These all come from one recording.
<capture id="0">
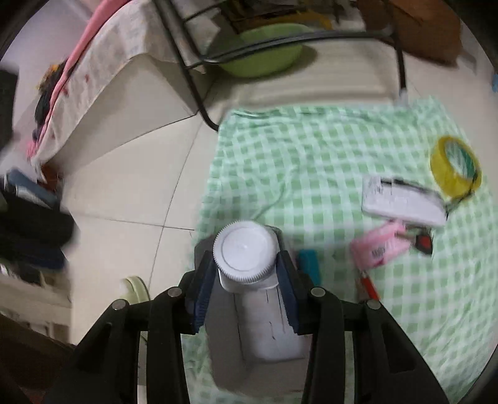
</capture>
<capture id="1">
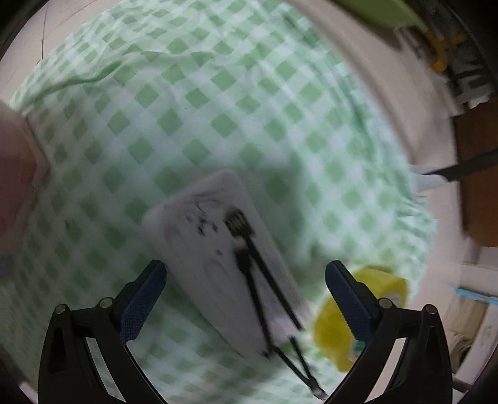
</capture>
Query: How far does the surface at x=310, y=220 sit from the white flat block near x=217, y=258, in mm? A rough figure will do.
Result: 82 millimeters
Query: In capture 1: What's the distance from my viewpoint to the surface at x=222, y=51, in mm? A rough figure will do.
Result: 132 millimeters
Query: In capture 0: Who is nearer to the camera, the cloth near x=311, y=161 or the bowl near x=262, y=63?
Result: The cloth
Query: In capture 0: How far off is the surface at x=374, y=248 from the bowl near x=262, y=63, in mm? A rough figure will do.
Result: 537 millimeters
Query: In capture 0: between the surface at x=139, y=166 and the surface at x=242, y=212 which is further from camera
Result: The surface at x=139, y=166
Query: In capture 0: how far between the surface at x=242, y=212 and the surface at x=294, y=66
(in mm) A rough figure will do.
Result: 517 millimeters
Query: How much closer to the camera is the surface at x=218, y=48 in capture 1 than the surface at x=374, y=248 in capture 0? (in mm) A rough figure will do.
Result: 75 millimeters
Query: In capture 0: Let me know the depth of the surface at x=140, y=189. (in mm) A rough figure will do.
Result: 482 millimeters
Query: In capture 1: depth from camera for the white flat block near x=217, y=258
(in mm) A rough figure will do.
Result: 137 millimeters
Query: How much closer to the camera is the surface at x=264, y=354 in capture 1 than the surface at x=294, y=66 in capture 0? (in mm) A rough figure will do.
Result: 322 millimeters
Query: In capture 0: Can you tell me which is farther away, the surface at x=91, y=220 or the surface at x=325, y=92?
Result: The surface at x=91, y=220
